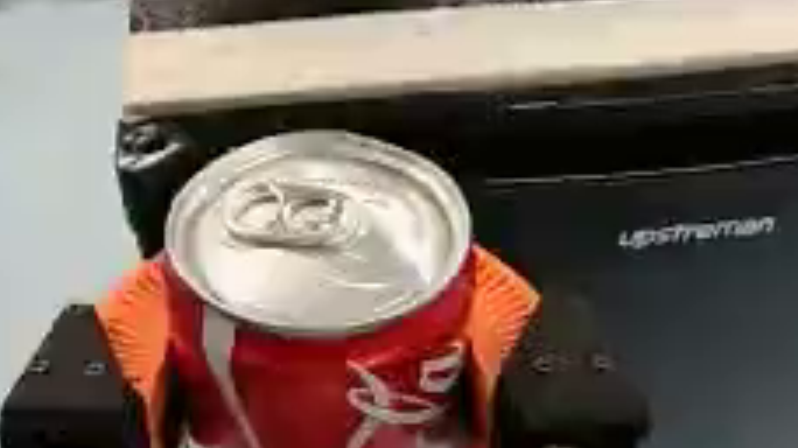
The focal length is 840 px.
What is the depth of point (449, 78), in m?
0.324
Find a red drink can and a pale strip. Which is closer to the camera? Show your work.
Red drink can: pixel (316, 243), depth ≈ 15.9 cm
Pale strip: pixel (537, 43), depth ≈ 34.3 cm
Depths: 15.9 < 34.3
Closer: red drink can
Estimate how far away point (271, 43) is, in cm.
33.7
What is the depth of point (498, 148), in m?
0.327
